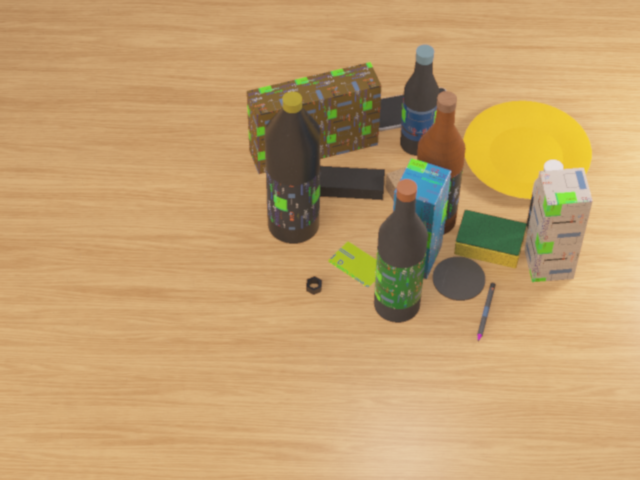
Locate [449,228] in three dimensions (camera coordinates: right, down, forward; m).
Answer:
(0.217, -0.019, 2.526)

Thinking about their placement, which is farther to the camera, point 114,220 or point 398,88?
point 398,88

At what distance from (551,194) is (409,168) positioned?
224mm

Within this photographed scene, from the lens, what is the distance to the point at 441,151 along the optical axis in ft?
7.772

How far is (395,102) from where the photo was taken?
2.699 meters

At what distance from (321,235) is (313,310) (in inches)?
6.01

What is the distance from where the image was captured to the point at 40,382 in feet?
7.718

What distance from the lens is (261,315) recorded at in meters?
2.431

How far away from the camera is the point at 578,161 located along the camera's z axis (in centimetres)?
261.2

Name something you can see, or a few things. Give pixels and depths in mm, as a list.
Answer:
- pen (486,310): 2429 mm
- block (352,182): 2562 mm

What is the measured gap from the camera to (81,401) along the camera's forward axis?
2332 millimetres

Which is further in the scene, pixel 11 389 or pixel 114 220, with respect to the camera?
pixel 114 220

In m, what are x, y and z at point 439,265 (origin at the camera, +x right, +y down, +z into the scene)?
(0.197, 0.042, 2.489)

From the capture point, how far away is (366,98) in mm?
2539

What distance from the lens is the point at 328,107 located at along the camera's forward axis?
8.288 feet

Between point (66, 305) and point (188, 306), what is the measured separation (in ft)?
0.647

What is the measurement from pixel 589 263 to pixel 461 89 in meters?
0.432

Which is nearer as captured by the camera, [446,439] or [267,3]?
[446,439]
